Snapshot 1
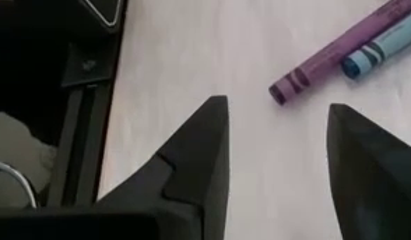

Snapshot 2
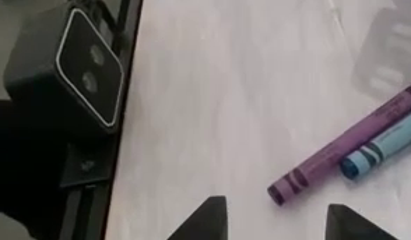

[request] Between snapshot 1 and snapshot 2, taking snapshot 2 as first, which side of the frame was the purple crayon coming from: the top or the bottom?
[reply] The bottom.
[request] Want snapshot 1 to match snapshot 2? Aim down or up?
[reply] Up.
